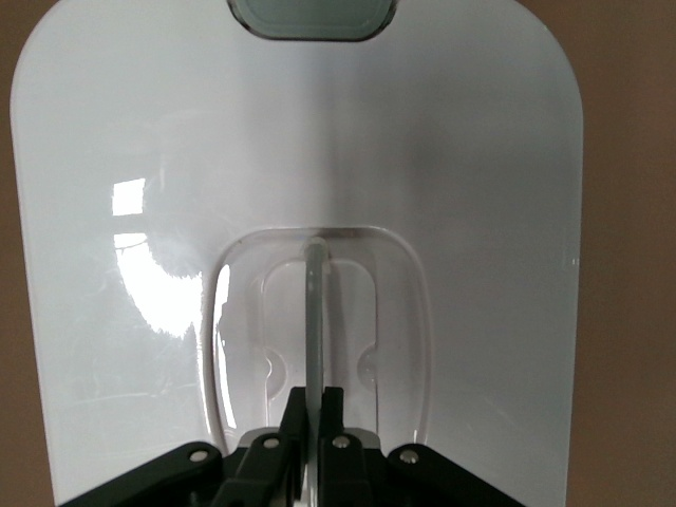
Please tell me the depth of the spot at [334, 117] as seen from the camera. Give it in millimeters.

Depth: 171 millimeters.

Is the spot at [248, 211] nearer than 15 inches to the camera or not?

Yes.

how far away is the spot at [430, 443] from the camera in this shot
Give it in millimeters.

Its depth is about 191 millimeters.

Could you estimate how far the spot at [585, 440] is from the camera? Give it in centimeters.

The depth is 22.6 centimeters.

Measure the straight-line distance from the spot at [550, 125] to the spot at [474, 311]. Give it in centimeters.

That's roughly 8.8 centimeters.

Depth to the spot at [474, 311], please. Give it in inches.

The spot at [474, 311] sits about 7.3 inches away.

